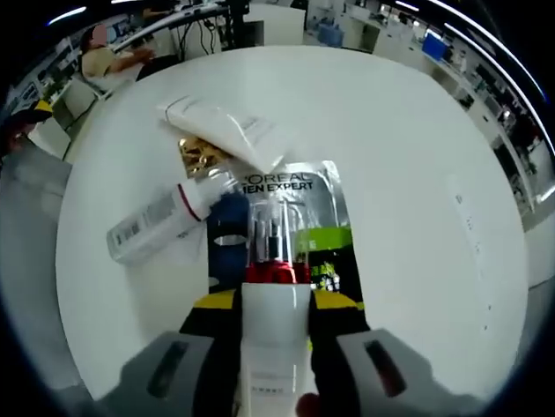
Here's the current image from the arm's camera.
**Question:** I wonder if the surface at (391, 304) is further away from the camera than the surface at (272, 324). Answer yes or no.
**Answer:** yes

**Question:** What's the distance to the surface at (222, 217) from the camera position?
**Answer:** 0.143 m

**Question:** Depth-wise, which is further back, the surface at (312, 110) or the surface at (272, 71)?
**Answer:** the surface at (272, 71)

**Question:** What's the depth to the surface at (257, 157)?
**Answer:** 0.145 m

**Question:** Is the surface at (401, 223) in excess of 0.2 m from the lens? Answer yes or no.
**Answer:** no

**Question:** In three-dimensional space, how far apart are the surface at (222, 217) and the surface at (272, 71)?
**Answer:** 0.265 m

